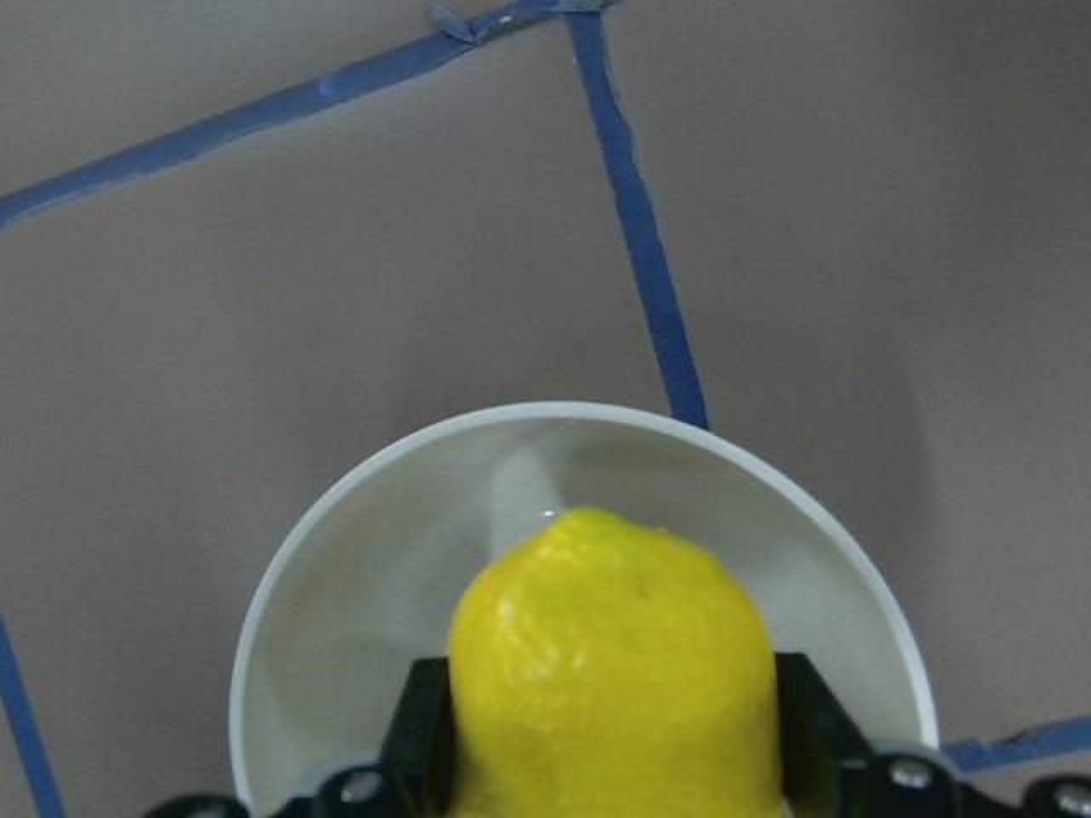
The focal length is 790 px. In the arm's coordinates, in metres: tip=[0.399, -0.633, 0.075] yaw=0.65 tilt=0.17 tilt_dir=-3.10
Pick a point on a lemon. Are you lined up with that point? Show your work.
Lemon: at (616, 668)
Spot straight below the gripper: (608, 696)
Offset right in the picture ≈ 0.003 m
Offset up in the picture ≈ 0.013 m
Picture right, in the arm's axes = (cos(yaw), sin(yaw)) = (cos(0.65), sin(0.65)) = (0.796, 0.605)
Picture up, in the arm's axes = (-sin(yaw), cos(yaw)) = (-0.605, 0.796)
Move = offset right * picture right + offset up * picture up = 0.003 * (0.796, 0.605) + 0.013 * (-0.605, 0.796) = (-0.005, 0.012) m
Goal = tip + move = (0.399, -0.633) + (-0.005, 0.012) = (0.394, -0.621) m
Distance to move = sqrt((-0.005)^2 + 0.012^2) = 0.013 m
Lined up (within 0.02 m)? 0.013 < 0.02, so yes
